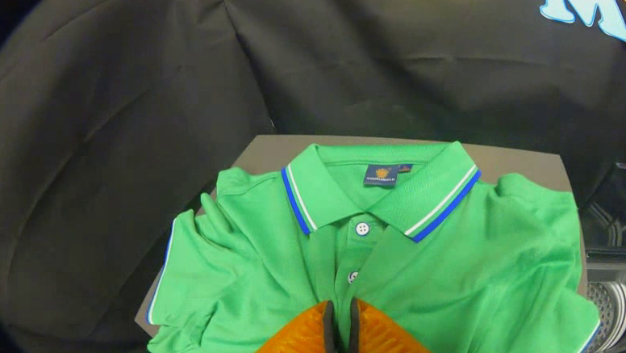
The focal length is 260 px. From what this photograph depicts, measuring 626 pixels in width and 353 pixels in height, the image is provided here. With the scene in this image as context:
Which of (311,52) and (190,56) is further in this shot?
(311,52)

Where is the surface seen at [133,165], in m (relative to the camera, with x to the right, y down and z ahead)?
(-0.406, -0.034, 0.477)

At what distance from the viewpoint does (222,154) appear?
67.5cm

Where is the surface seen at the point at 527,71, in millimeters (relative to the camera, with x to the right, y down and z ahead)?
(557, -346, 459)

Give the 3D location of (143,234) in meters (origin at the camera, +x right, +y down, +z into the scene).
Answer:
(-0.411, 0.147, 0.507)

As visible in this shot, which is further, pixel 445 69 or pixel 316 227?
pixel 445 69

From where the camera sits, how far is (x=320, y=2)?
0.513m

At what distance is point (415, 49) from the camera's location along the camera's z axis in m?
0.563

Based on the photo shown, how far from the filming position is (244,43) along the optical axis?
620 mm

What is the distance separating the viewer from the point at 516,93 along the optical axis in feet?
1.693

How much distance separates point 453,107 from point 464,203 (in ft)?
1.970

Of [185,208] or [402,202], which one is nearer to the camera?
[402,202]

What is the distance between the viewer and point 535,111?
51.7cm

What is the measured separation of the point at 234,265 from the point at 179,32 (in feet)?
2.127

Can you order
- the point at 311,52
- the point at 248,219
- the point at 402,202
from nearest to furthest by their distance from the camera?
1. the point at 402,202
2. the point at 248,219
3. the point at 311,52

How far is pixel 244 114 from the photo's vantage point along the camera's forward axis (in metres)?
0.700

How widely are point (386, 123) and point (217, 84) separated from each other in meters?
0.506

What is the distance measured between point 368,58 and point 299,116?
11.23 inches

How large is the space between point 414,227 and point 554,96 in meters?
0.738

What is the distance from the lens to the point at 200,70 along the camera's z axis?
22.41 inches

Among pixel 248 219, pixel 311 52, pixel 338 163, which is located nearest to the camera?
pixel 248 219

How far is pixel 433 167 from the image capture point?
0.191 meters

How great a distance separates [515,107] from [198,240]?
0.805m
